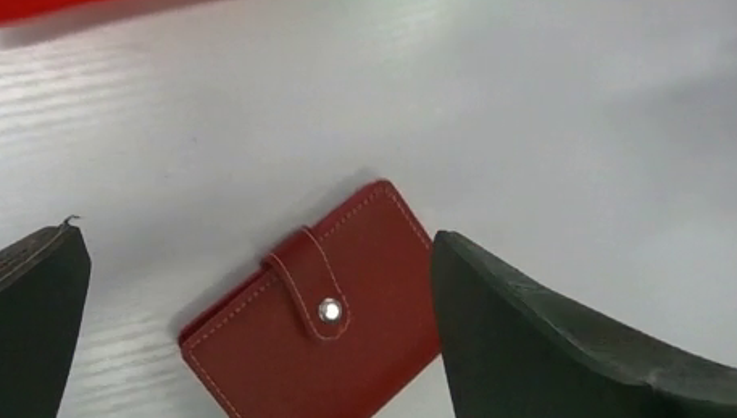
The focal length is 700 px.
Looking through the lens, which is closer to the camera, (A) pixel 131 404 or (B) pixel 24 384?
(B) pixel 24 384

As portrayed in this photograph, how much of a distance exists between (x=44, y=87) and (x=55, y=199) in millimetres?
40

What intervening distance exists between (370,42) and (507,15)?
70 mm

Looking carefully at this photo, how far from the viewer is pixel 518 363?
0.099 metres

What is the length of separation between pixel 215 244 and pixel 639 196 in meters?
0.211

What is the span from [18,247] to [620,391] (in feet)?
0.324

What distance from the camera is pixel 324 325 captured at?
0.874ft

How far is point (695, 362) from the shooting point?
0.279 feet

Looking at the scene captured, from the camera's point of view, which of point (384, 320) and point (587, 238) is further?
point (587, 238)

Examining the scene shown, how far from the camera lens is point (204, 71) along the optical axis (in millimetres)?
262

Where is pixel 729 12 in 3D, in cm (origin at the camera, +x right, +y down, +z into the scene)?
(18.5, -10.2, 38.1)

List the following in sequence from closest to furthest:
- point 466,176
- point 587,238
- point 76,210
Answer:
point 76,210, point 466,176, point 587,238

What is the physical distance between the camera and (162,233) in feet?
0.847

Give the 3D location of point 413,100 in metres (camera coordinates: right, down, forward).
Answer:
(0.018, -0.046, 0.303)

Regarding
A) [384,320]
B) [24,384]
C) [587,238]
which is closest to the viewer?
[24,384]

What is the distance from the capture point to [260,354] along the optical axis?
0.258m

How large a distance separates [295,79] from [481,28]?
0.301 feet

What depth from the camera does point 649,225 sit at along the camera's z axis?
362mm

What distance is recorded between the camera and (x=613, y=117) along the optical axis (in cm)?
35.0

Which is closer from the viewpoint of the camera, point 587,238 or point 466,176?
point 466,176

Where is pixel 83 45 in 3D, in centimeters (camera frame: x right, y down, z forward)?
(-10.5, -5.9, 24.2)

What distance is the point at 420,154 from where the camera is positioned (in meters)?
0.305

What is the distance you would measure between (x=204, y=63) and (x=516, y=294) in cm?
19.0
